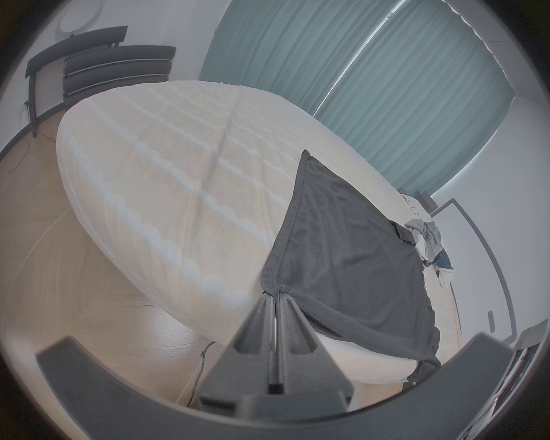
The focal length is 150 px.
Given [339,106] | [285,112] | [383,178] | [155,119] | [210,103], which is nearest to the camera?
[155,119]

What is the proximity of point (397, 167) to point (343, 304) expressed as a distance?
6.238 ft

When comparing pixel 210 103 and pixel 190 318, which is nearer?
pixel 190 318

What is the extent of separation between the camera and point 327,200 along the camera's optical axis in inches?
10.86

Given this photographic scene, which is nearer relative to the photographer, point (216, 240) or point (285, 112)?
point (216, 240)

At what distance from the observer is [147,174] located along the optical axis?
14.1cm

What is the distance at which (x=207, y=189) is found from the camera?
0.173m

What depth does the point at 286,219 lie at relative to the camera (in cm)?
20.4

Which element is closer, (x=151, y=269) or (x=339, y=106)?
(x=151, y=269)

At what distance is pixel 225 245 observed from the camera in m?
0.148

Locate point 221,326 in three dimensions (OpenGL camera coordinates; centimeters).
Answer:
(-5.4, -10.7, -12.5)

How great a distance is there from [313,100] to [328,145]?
3.748ft

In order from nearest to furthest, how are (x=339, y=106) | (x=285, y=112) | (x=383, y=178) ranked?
(x=285, y=112) → (x=383, y=178) → (x=339, y=106)

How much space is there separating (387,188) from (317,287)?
1.039 m

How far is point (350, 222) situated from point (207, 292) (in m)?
0.266

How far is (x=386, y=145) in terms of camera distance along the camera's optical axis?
125.6 cm

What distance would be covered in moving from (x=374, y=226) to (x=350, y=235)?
0.481 feet

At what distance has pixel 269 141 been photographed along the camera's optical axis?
13.20 inches

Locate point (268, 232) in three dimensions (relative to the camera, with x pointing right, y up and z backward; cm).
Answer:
(-0.8, -1.5, -18.3)

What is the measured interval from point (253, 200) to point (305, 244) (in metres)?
0.091

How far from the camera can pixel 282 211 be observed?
215 mm

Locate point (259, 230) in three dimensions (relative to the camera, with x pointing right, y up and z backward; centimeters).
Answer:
(-1.8, -1.2, -17.9)

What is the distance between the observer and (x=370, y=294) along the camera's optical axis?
0.197 m
